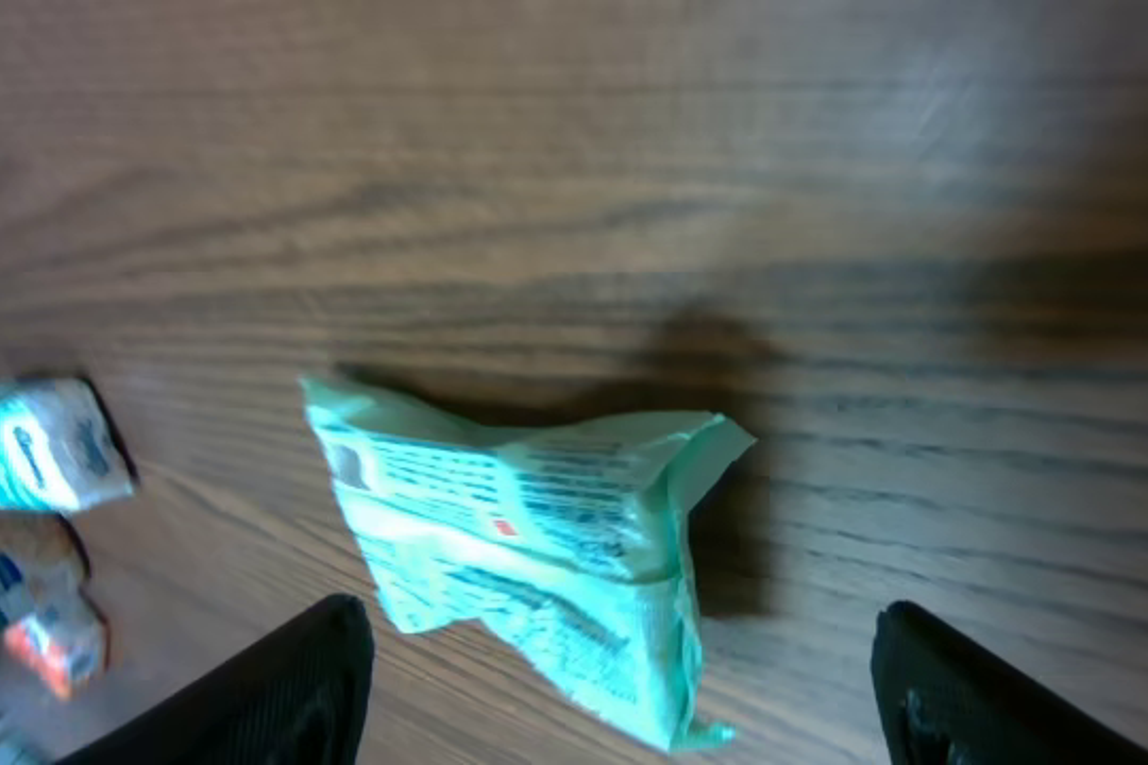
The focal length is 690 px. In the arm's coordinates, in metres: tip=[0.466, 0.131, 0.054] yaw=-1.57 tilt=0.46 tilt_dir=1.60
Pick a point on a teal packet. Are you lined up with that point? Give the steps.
Teal packet: at (517, 521)
Where the gripper would land: (743, 458)
Error right in the picture ≈ -0.039 m
Error up in the picture ≈ -0.013 m
Picture right, in the arm's axes = (cos(yaw), sin(yaw)) = (cos(-1.57), sin(-1.57)) = (0.001, -1.000)
Picture up, in the arm's axes = (-sin(yaw), cos(yaw)) = (1.000, 0.001)
Move = error right × picture right + error up × picture up = -0.039 × (0.001, -1.000) + (-0.013) × (1.000, 0.001) = (-0.013, 0.039) m
Goal = tip + move = (0.466, 0.131) + (-0.013, 0.039) = (0.453, 0.170) m
Length of the move = √((-0.013)² + 0.039²) = 0.041 m
Lined up (within 0.02 m)? 0.041 ≥ 0.02, so no
